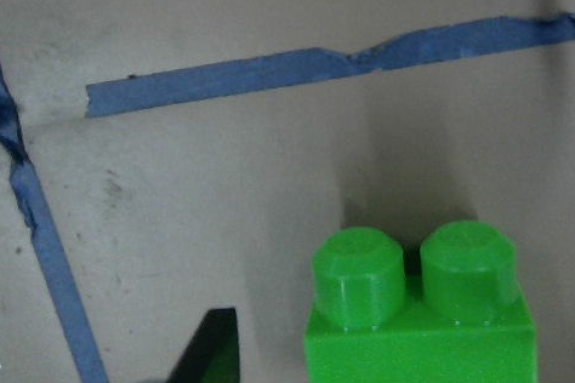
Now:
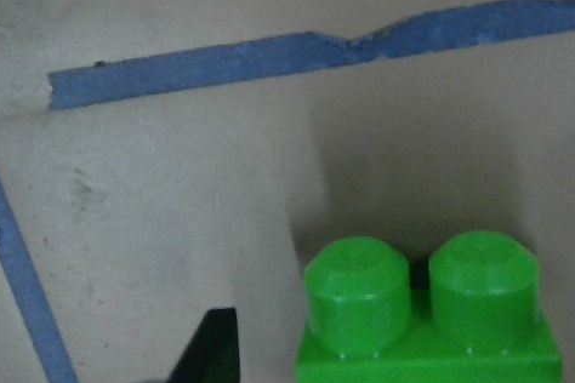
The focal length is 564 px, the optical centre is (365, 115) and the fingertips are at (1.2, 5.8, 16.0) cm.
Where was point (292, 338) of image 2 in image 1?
[300, 321]
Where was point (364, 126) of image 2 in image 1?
[362, 130]
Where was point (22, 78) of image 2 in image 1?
[63, 89]
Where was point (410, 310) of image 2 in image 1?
[405, 289]
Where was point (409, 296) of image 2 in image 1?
[403, 276]
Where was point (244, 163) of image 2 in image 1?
[257, 163]
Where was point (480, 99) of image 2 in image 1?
[463, 106]
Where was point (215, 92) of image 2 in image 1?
[233, 101]
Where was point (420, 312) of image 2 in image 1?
[413, 293]
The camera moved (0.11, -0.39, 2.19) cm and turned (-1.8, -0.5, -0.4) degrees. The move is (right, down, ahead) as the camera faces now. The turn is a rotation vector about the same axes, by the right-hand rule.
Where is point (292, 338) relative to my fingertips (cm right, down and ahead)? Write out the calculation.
In image 1: (300, 321)
Lens distortion: small
Corrected for the turn = (300, 321) rotated by (1.8, 0.5, 0.4) degrees = (304, 301)
Disparity in y = 301 - 338 = -37 px
Pixels from centre = 301 - 115 = 186 px
Depth = (focal length × move down - pixels from centre × move ahead) / disparity = (564 × (-0.39) - 186 × 2.19) / (-37) = (-219.96 - 407.34) / (-37) = -627.3 / (-37) = 17.0 cm
Right of the camera = (x - centre x) × depth / focal length = (292 - 365) × 17.0 / 564 = -2.2 cm
Down from the camera = (y - centre y) × depth / focal length = (338 - 115) × 17.0 / 564 = 6.7 cm
From the fingertips = (right, down, depth) - fingertips = (-2.2, 6.7, 17.0) - (1.2, 5.8, 16.0) = (-3.4, 0.9, 1.0) cm
Between the fingers? maybe
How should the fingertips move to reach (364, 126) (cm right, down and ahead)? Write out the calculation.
In image 1: (362, 130)
Lens distortion: small
Corrected for the turn = (362, 130) rotated by (1.8, 0.5, 0.4) degrees = (367, 112)
Disparity in y = 112 - 126 = -14 px
Pixels from centre = 112 - 115 = -3 px
Depth = (focal length × move down - pixels from centre × move ahead) / disparity = (564 × (-0.39) - (-3) × 2.19) / (-14) = (-219.96 - (-6.57)) / (-14) = -213.39 / (-14) = 15.2 cm
Right of the camera = (x - centre x) × depth / focal length = (364 - 365) × 15.2 / 564 = 0.0 cm
Down from the camera = (y - centre y) × depth / focal length = (126 - 115) × 15.2 / 564 = 0.3 cm
From the fingertips = (right, down, depth) - fingertips = (0.0, 0.3, 15.2) - (1.2, 5.8, 16.0) = (-1.2, -5.5, -0.8) cm
Between the fingers? no
